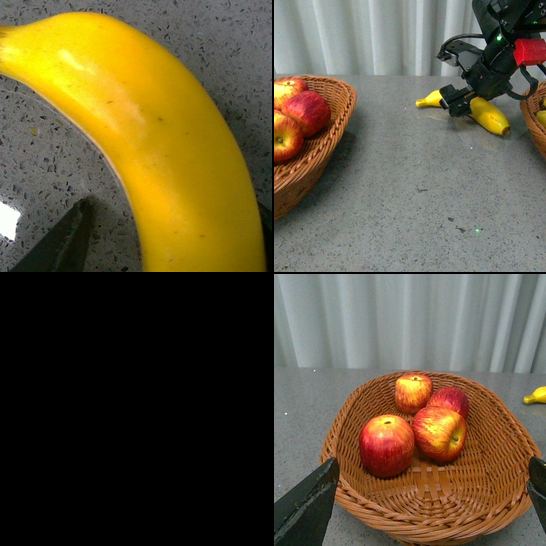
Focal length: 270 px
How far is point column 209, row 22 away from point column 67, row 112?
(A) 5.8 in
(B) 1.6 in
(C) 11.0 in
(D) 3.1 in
D
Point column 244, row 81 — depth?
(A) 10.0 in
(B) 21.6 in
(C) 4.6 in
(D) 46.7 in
C
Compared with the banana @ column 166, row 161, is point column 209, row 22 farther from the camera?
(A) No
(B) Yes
B
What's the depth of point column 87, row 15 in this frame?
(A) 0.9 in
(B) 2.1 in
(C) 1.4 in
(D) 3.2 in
D
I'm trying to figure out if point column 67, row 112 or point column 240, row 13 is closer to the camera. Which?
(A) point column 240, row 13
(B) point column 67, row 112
B
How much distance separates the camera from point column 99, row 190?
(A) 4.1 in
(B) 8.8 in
A
